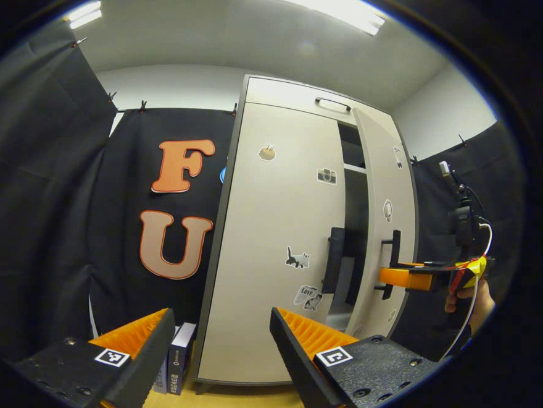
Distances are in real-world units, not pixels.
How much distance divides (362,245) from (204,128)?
3.110 feet

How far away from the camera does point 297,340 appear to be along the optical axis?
90 millimetres

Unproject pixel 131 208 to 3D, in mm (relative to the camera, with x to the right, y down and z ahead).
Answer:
(-613, 17, 715)

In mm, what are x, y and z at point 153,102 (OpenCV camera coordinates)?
(-687, -753, 932)

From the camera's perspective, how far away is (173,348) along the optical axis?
0.279m

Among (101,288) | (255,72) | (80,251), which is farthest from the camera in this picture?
(255,72)

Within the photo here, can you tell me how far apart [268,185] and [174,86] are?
1.342 m

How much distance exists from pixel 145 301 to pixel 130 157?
0.805 metres

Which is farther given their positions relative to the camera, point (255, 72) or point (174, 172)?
point (255, 72)

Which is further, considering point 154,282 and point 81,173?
point 154,282

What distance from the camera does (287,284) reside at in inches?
14.06

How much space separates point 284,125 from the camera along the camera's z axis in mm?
451

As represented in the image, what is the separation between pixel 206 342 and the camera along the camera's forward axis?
11.55 inches

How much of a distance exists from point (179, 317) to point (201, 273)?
285mm

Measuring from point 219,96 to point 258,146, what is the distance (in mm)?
1075

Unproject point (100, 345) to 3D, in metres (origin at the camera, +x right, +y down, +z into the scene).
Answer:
(-0.081, 0.084, 0.045)

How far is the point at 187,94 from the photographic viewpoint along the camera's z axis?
1.075m

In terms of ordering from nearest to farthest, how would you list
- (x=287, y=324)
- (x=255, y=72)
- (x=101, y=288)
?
1. (x=287, y=324)
2. (x=101, y=288)
3. (x=255, y=72)

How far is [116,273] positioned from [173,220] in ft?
1.321

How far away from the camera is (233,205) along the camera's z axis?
14.61 inches

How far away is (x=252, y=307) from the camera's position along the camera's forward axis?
0.332 m

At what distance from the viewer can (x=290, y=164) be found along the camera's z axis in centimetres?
42.0

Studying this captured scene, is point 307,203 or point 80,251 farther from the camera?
point 80,251
